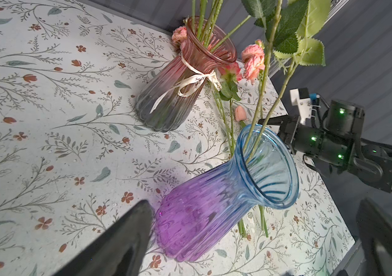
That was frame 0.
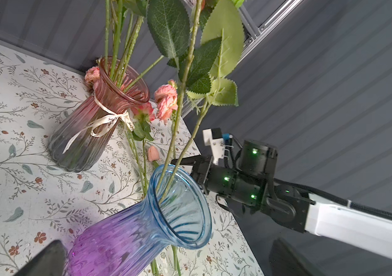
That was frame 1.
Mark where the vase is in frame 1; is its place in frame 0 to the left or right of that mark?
right
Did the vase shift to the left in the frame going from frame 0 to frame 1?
yes
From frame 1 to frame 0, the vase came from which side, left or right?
left
